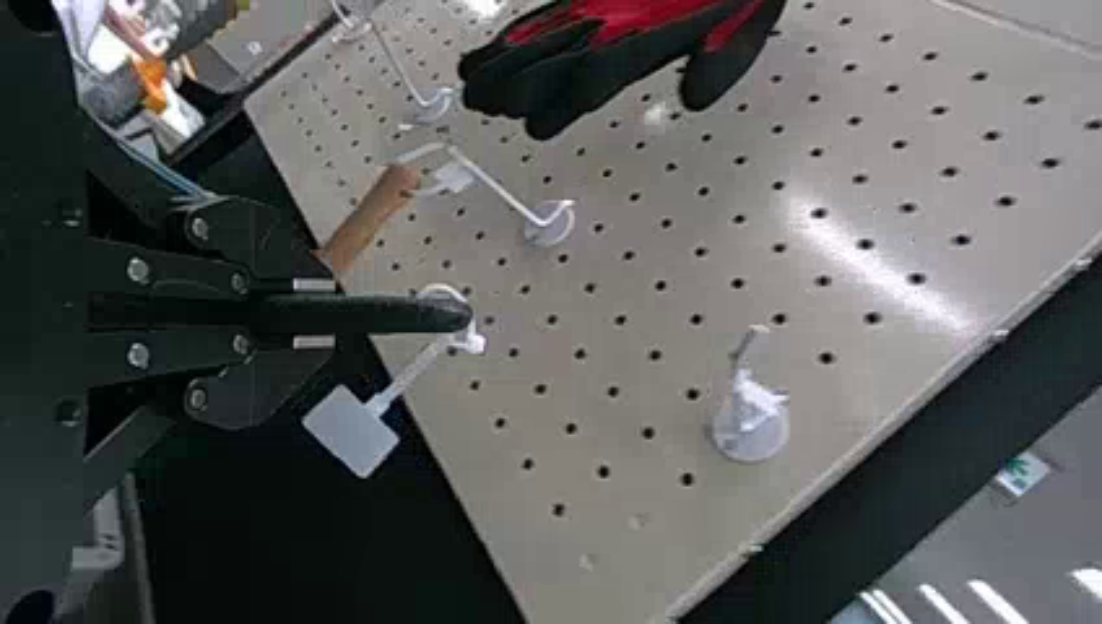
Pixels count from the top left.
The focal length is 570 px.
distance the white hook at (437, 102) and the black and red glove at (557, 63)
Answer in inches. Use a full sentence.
The real-world distance between the white hook at (437, 102) and the black and red glove at (557, 63) is approximately 8 inches.
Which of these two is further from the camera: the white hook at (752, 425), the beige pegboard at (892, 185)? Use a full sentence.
Given the white hook at (752, 425) and the beige pegboard at (892, 185), the farther one from the lens is the beige pegboard.
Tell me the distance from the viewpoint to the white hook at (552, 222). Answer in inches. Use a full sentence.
From the viewpoint of this photo, the white hook at (552, 222) is 14 inches away.
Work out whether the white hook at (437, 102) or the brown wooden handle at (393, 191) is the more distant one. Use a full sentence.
Between the white hook at (437, 102) and the brown wooden handle at (393, 191), the more distant from the lens is the white hook.
